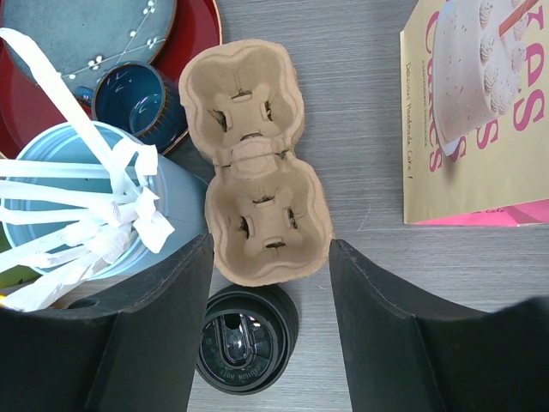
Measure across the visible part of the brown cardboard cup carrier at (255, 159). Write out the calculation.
Actual span ≈ 21.1 cm
Endpoints: (231, 42), (281, 281)
Span in the image = √((281 - 231)² + (281 - 42)²) = 244 px
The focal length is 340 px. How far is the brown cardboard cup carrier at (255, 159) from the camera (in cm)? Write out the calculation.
Depth = focal length × actual span / span in the image = 340 × 21.1 / 244 = 29.4 cm
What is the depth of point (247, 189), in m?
0.30
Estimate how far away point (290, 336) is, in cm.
27.7
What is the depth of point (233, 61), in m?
0.30
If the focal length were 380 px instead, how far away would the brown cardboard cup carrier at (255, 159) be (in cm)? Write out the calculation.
Depth = focal length × actual span / span in the image = 380 × 21.1 / 244 = 32.9 cm
